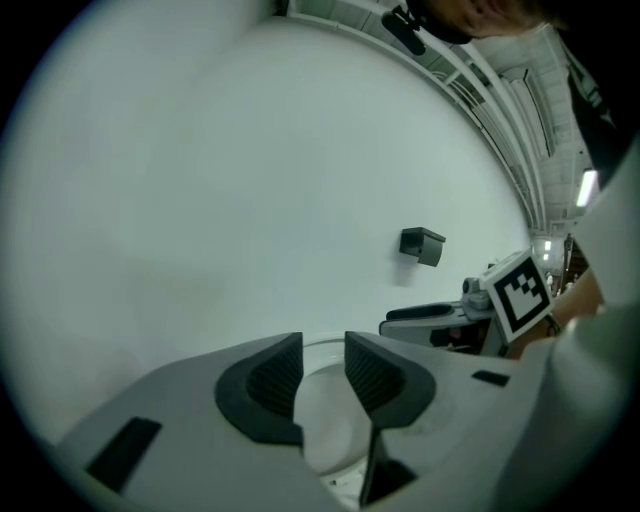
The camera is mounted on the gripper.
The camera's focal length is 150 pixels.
| the point at (283,309) depth value | 49.7 centimeters |
| est. distance the point at (283,309) to the point at (458,264) | 101.9 centimeters |
| the point at (458,264) distance from viewpoint | 74.8 centimeters |
| measured depth of the point at (332,217) | 52.4 centimeters |
| point-to-point distance the point at (392,153)–the point at (332,217) | 44.4 centimeters |
| measured depth of the point at (392,153) | 58.0 centimeters |
| distance camera to the point at (383,285) | 59.6 centimeters |
